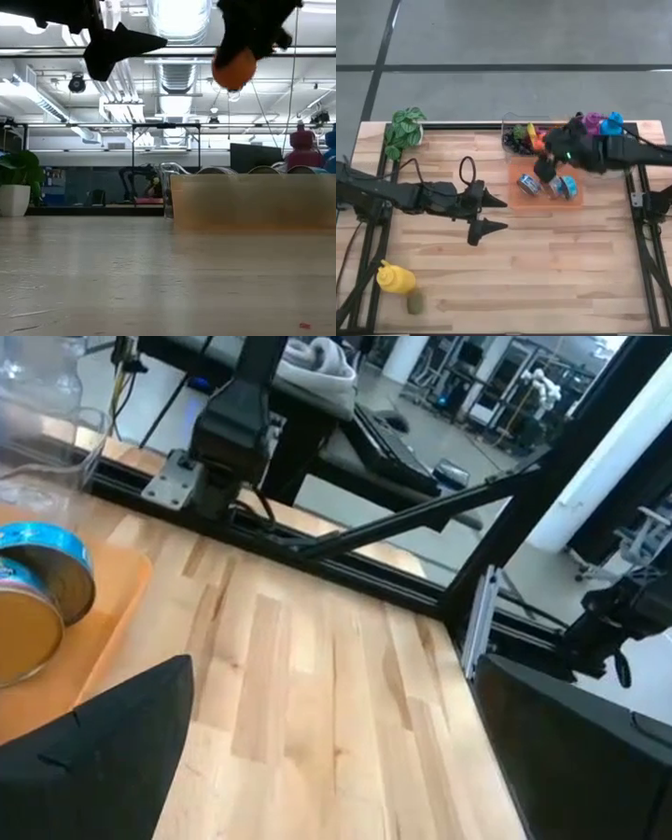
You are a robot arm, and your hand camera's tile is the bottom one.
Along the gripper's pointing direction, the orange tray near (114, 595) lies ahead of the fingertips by 28 centimetres.
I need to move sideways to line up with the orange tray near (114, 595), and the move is 17 centimetres to the left.
